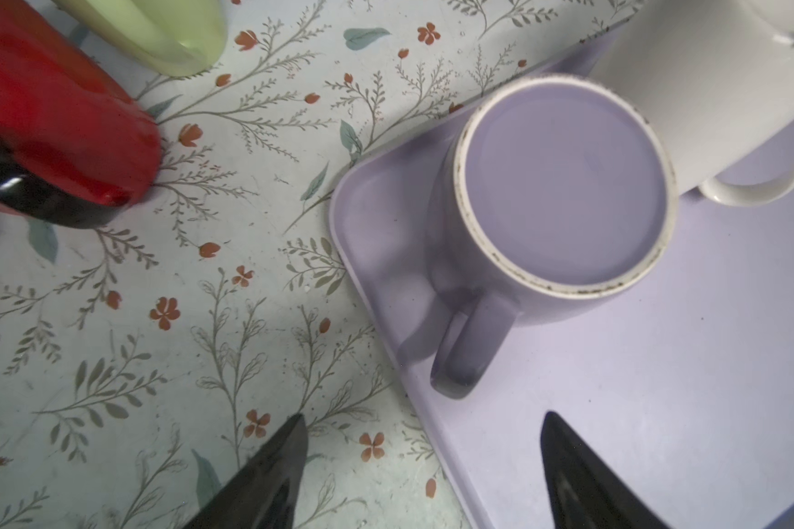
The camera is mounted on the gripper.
Question: If you faced the camera, which of your ears, right or left, would be nearer to the lilac plastic tray near (704,379)?
Answer: left

Question: If I poke the lilac plastic tray near (704,379) on its right side, will it slide toward the centre of the photo?
Answer: yes

Question: To approach the white mug near (729,55), should a gripper at the image's centre head right or left in the picture?
Answer: right

Question: The white mug near (729,55) sits toward which compass direction, east or west, if this photo was taken with the camera level and looking north?
Answer: east

